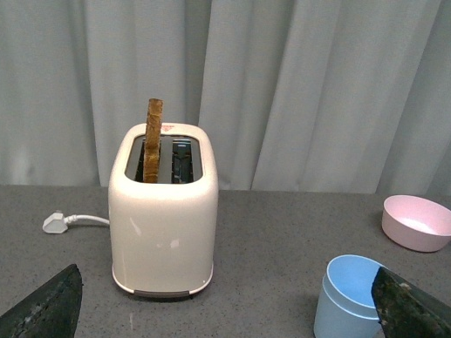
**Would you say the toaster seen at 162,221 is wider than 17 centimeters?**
No

